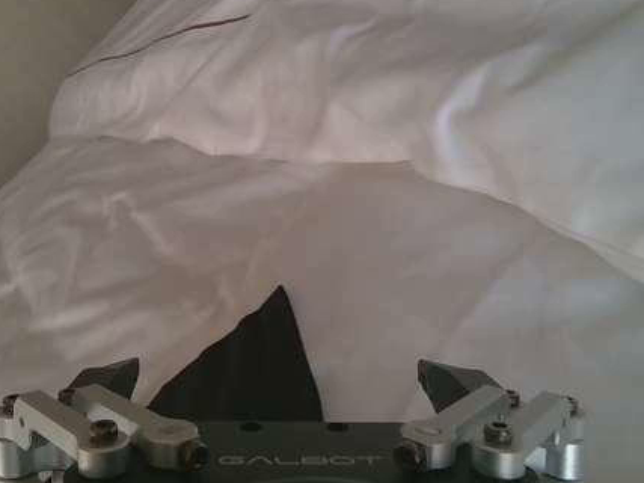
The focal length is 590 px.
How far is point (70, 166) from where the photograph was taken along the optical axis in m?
0.97

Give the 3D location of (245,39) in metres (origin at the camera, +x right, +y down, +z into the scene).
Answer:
(-0.075, -0.194, 0.562)

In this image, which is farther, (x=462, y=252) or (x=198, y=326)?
(x=198, y=326)

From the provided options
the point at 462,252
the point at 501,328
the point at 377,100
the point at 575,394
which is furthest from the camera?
the point at 377,100

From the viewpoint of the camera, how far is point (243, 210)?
0.52 metres

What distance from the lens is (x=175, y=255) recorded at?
0.53 meters

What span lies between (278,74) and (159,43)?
40.2cm

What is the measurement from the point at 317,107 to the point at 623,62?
221 millimetres

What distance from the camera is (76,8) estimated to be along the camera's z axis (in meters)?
3.15

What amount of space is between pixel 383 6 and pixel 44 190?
29.88 inches

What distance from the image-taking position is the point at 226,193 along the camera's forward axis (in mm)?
554

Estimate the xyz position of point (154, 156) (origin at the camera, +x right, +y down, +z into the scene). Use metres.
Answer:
(-0.219, -0.112, 0.753)

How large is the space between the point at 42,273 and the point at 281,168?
0.37 meters

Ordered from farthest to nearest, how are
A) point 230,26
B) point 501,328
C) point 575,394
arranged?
point 230,26 > point 501,328 > point 575,394

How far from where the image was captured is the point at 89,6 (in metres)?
3.19

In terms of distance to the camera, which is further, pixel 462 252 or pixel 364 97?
pixel 364 97

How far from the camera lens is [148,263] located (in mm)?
552

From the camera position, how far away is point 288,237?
0.42 metres

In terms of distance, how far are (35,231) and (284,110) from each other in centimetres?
51.1

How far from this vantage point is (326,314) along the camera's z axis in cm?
33.7

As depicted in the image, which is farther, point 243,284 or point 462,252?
point 243,284

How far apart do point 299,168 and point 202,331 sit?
0.17 m

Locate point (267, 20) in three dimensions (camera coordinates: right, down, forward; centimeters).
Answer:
(-4.9, -19.9, 52.8)
